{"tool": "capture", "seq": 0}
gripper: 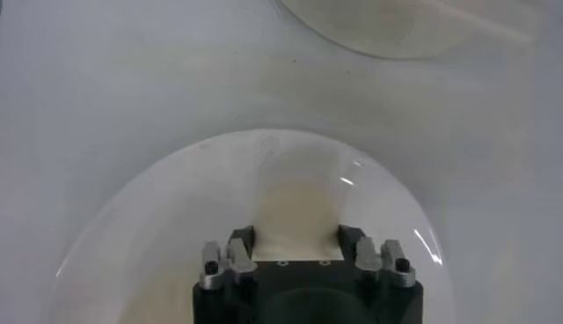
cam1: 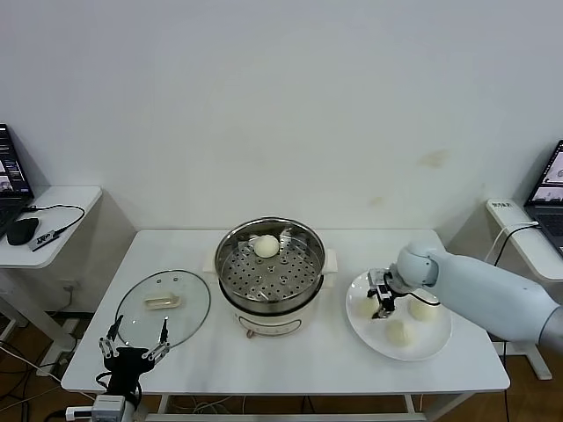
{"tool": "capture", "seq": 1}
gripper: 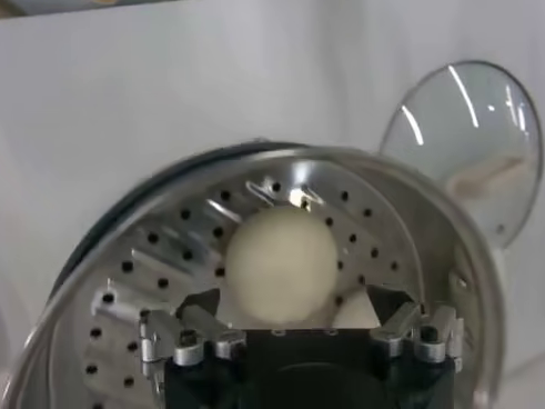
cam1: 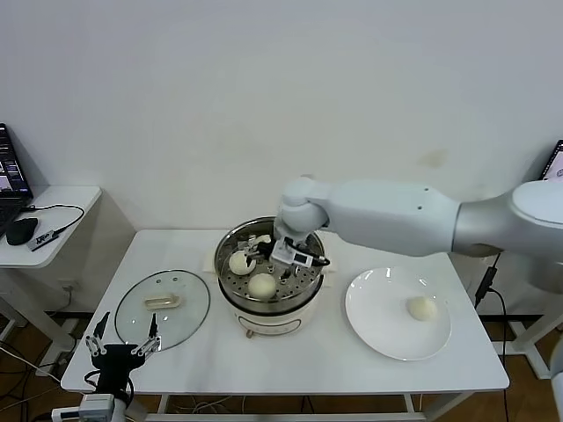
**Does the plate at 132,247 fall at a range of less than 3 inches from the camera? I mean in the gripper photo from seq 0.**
nope

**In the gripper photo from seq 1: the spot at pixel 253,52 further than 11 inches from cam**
yep

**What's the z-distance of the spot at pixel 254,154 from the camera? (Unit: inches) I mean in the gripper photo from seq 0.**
8.7 inches, roughly.

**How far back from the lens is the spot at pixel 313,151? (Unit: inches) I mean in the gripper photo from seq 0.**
Approximately 9.0 inches.

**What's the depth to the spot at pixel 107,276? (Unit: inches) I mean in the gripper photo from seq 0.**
Roughly 7.9 inches from the viewpoint.

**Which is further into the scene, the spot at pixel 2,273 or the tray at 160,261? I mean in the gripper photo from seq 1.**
It would be the spot at pixel 2,273.

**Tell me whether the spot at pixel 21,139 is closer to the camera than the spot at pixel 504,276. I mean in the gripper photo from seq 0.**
yep

